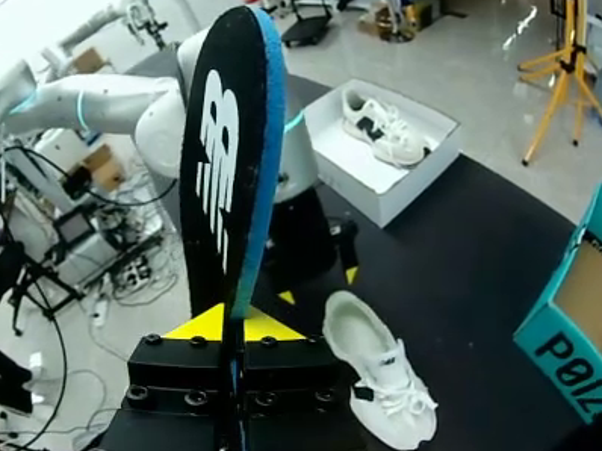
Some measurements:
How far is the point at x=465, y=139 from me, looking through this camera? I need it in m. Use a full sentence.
From where the picture was taken, the point at x=465, y=139 is about 1.763 metres away.

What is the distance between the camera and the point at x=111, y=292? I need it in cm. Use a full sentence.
The depth of the point at x=111, y=292 is 176.1 centimetres.

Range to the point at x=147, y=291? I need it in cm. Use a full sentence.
The distance between the lens and the point at x=147, y=291 is 170.5 centimetres.

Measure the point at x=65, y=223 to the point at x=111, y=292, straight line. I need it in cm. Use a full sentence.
The real-world distance between the point at x=65, y=223 and the point at x=111, y=292 is approximately 53.8 centimetres.

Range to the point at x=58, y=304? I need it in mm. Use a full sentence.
The point at x=58, y=304 lies at roughly 1733 millimetres from the camera.

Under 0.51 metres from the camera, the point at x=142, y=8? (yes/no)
No.

